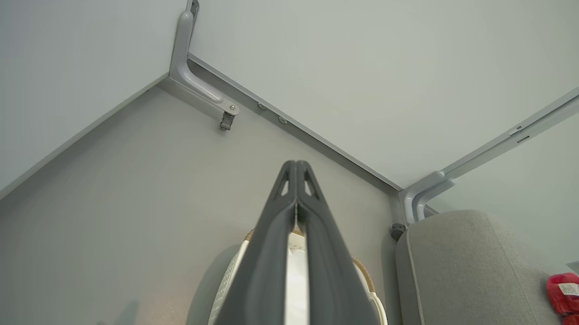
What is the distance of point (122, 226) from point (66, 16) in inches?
13.93

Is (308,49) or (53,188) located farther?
(308,49)

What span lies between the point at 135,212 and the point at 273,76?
1.659 feet

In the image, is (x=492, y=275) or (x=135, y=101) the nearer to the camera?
(x=492, y=275)

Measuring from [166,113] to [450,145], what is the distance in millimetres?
888

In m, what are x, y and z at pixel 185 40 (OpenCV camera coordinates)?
(-0.254, -0.276, 0.526)

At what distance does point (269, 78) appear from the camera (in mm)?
685

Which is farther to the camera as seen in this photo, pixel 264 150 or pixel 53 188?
pixel 264 150

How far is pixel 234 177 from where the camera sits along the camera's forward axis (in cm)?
60.7

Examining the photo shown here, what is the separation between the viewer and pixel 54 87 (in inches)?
11.34

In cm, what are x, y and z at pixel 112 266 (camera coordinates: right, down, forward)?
(-31.4, 19.9, 37.2)

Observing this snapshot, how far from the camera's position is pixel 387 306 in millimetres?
621

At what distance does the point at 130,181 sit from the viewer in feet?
1.534

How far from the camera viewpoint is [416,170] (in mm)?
816

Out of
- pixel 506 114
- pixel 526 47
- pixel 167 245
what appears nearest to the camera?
pixel 167 245

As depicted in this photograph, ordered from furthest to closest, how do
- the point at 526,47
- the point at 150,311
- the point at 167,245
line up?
the point at 526,47 > the point at 167,245 > the point at 150,311

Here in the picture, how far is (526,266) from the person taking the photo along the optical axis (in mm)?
442

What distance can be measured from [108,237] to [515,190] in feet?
4.079

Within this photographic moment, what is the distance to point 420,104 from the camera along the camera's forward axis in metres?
0.648

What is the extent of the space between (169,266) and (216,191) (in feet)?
0.630

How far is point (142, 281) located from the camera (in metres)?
0.382

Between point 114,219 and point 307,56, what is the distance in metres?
0.597

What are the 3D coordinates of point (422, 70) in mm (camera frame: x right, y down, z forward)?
(355, -225, 586)
